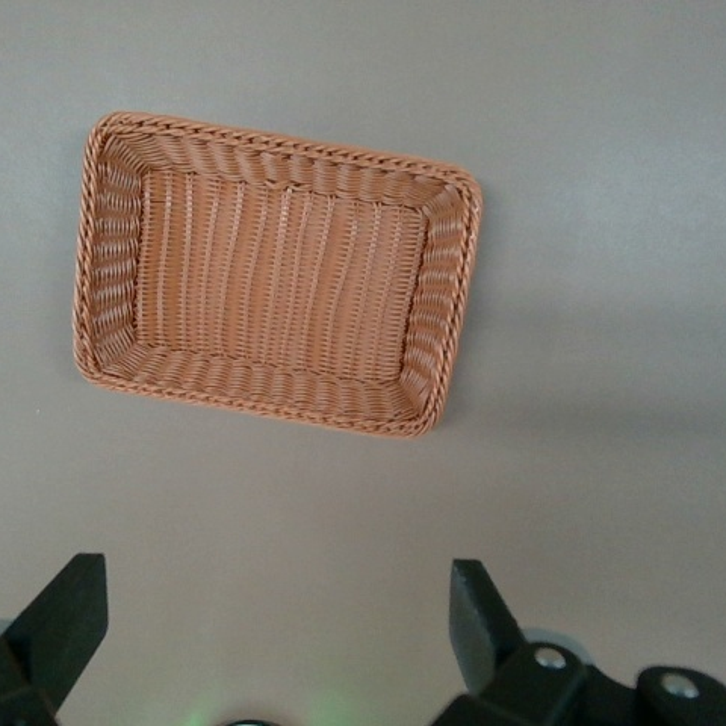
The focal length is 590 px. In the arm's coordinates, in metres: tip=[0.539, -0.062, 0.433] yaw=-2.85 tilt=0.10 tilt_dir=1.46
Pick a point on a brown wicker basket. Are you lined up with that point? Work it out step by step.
Brown wicker basket: pixel (266, 273)
Where the gripper would land: (322, 355)
Offset right in the image ≈ -0.053 m
Offset up in the image ≈ 0.082 m
Image right, in the arm's axes = (cos(yaw), sin(yaw)) = (cos(-2.85), sin(-2.85)) = (-0.958, -0.287)
Image up, in the arm's axes = (-sin(yaw), cos(yaw)) = (0.287, -0.958)
Move = offset right * image right + offset up * image up = -0.053 * (-0.958, -0.287) + 0.082 * (0.287, -0.958) = (0.074, -0.063) m
Target = tip + move = (0.539, -0.062) + (0.074, -0.063) = (0.613, -0.125) m
Distance to move = sqrt(0.074^2 + (-0.063)^2) = 0.097 m
Lined up (within 0.02 m)? 0.097 >= 0.02, so no
